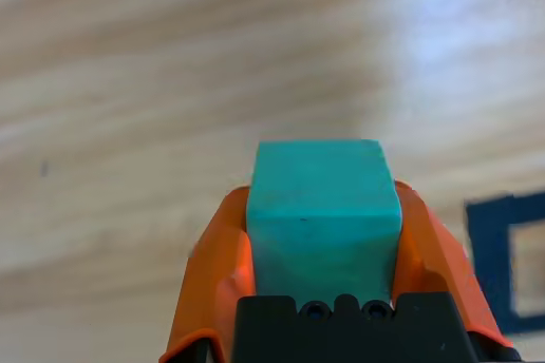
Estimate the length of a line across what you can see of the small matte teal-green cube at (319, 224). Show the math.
Physical size: about 3.9 cm
Opposite edges: (247, 224), (401, 224)
Size in pixels = 401 - 247 = 154 px
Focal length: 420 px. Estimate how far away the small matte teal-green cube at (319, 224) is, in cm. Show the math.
Depth = focal length * physical size / size in pixels = 420 * 3.9 / 154 = 10.6 cm
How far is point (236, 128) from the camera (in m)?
0.173
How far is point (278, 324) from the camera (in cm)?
7.3
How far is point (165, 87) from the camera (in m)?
0.165
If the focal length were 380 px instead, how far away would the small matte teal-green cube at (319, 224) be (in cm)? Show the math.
Depth = focal length * physical size / size in pixels = 380 * 3.9 / 154 = 9.6 cm
